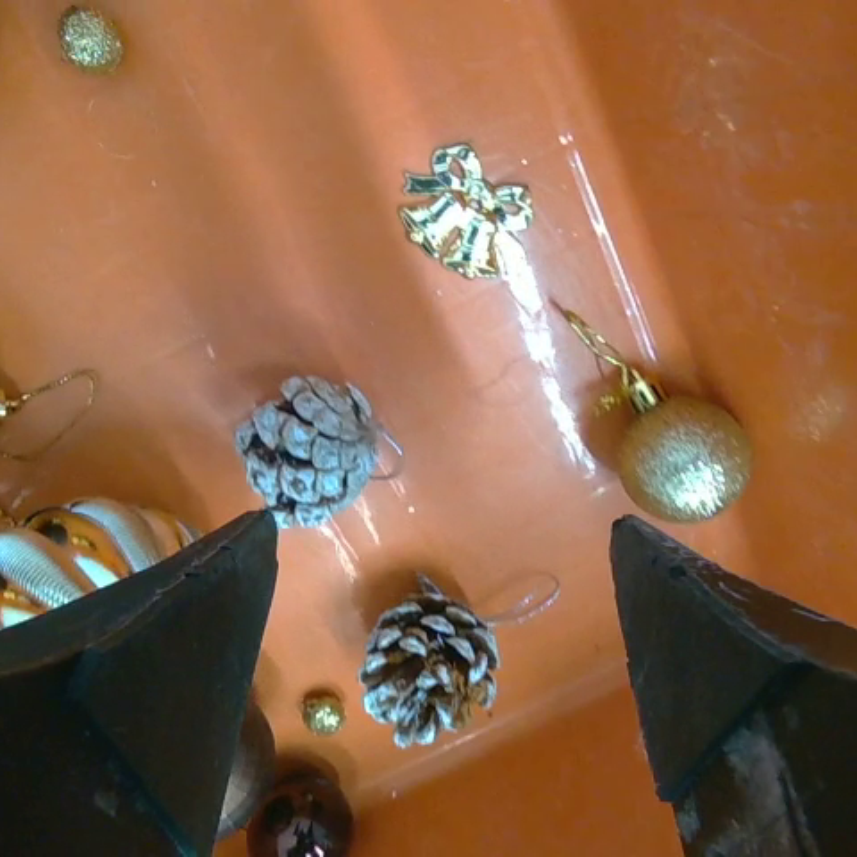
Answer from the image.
1. Is the x-value of the gold ball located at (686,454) larger than that of the pine cone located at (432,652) in the image?
yes
2. Would moving the pine cone leftward in the camera view bring it horizontally closer to the gold ball?
no
3. If the items were numbered upward starting from the bottom of the picture, which of the gold ball or the pine cone gets the larger number?
the gold ball
